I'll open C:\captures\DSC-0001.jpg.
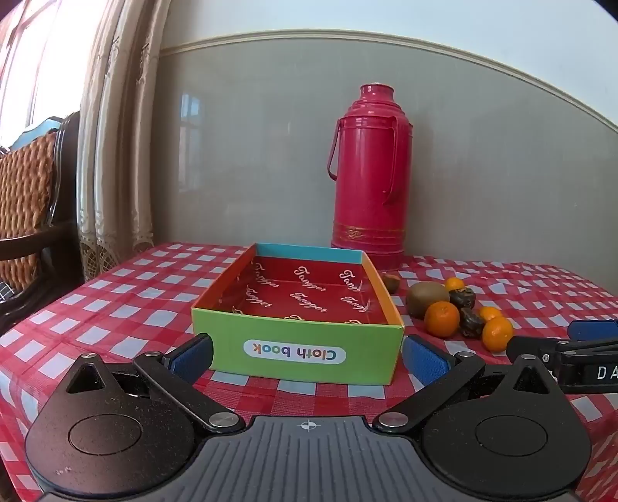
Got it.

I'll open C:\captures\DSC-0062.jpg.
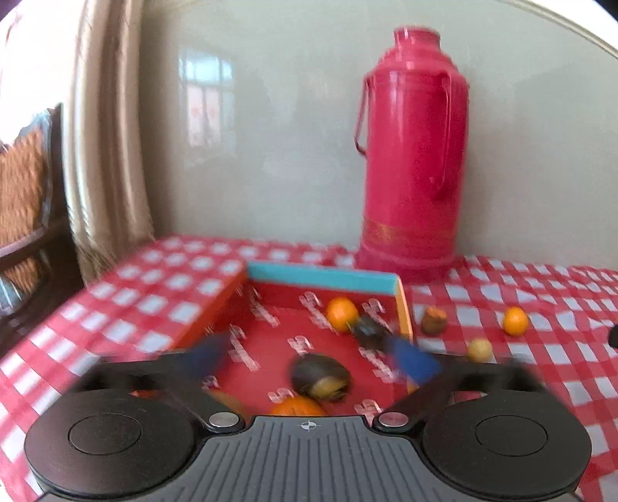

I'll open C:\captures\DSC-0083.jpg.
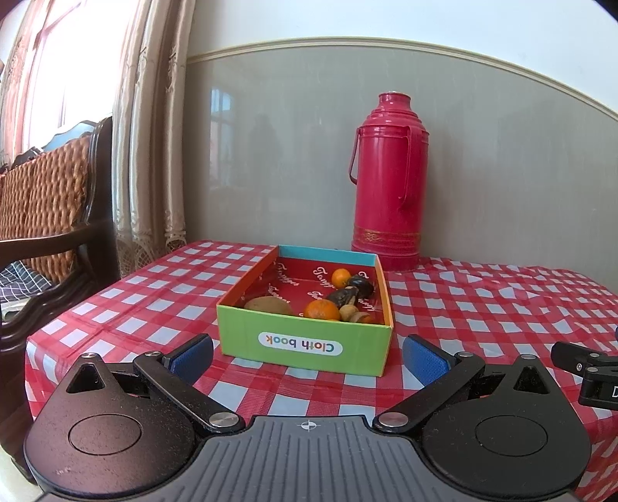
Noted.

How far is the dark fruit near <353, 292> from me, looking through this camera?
Approximately 376 mm.
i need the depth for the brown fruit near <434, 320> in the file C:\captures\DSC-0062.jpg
278 mm.
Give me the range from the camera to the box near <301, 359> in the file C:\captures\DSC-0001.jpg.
Close to 215 mm.
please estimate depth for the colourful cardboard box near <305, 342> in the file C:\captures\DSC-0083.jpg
Roughly 257 mm from the viewpoint.
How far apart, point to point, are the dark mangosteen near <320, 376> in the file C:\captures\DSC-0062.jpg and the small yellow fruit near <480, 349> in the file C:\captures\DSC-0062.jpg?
Estimated: 166 mm.
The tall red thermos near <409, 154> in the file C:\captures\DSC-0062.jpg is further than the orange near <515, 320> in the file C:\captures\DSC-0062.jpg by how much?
Estimated 55 mm.
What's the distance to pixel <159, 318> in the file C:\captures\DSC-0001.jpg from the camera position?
Maybe 301 mm.
